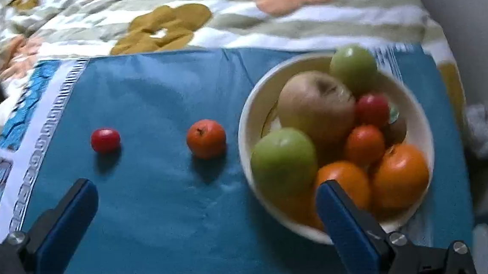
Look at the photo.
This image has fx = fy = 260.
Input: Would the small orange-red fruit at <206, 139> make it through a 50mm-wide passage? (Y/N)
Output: Y
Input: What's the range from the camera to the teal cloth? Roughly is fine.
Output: 212mm
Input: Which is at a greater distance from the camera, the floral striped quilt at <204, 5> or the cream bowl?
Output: the floral striped quilt
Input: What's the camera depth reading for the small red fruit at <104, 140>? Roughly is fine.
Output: 271mm
